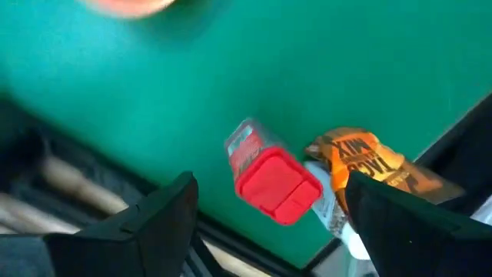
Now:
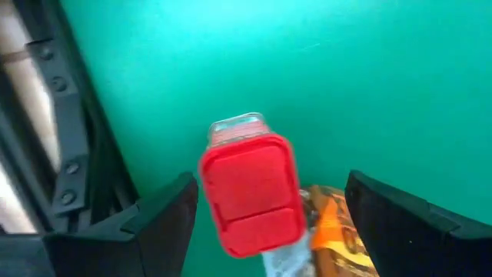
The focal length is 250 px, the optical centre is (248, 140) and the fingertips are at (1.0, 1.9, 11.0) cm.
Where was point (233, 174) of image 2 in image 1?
[259, 186]
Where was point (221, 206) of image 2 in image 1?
[263, 205]
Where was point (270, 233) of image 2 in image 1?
[302, 201]
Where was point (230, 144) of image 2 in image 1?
[246, 170]
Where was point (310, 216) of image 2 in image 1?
[326, 163]
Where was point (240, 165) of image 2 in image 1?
[260, 179]
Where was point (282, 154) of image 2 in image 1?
[280, 158]
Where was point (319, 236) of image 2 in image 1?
[335, 180]
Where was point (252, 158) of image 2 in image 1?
[264, 170]
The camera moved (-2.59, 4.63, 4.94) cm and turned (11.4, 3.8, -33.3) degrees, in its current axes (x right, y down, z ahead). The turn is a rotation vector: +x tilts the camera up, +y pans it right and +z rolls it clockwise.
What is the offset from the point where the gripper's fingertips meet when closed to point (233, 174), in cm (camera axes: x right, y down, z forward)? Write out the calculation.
Same point in image 1: (259, 186)
Lens distortion: small
Without the rotation = (259, 186) rotated by (-11.4, -3.8, 33.3) degrees = (200, 231)
Disparity in y = 231 - 174 = 57 px
Pixels from centre = 231 - 140 = 91 px
Depth = (focal length × move down - pixels from centre × move ahead) / disparity = (250 × 4.63 - 91 × 4.94) / 57 = (1157.5 - 449.54) / 57 = 707.96 / 57 = 12.4 cm
Right of the camera = (x - centre x) × depth / focal length = (233 - 248) × 12.4 / 250 = -0.7 cm
Down from the camera = (y - centre y) × depth / focal length = (174 - 140) × 12.4 / 250 = 1.7 cm
From the fingertips = (right, down, depth) - fingertips = (-0.7, 1.7, 12.4) - (1.0, 1.9, 11.0) = (-1.7, -0.2, 1.4) cm
Between the fingers? no
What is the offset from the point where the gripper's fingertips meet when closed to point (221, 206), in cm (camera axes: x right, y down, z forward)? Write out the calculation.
Same point in image 1: (263, 205)
Lens distortion: small
Without the rotation = (263, 205) rotated by (-11.4, -3.8, 33.3) degrees = (192, 252)
Disparity in y = 252 - 206 = 46 px
Pixels from centre = 252 - 140 = 112 px
Depth = (focal length × move down - pixels from centre × move ahead) / disparity = (250 × 4.63 - 112 × 4.94) / 46 = (1157.5 - 553.28) / 46 = 604.22 / 46 = 13.1 cm
Right of the camera = (x - centre x) × depth / focal length = (221 - 248) × 13.1 / 250 = -1.4 cm
Down from the camera = (y - centre y) × depth / focal length = (206 - 140) × 13.1 / 250 = 3.5 cm
From the fingertips = (right, down, depth) - fingertips = (-1.4, 3.5, 13.1) - (1.0, 1.9, 11.0) = (-2.4, 1.6, 2.1) cm
Between the fingers? no
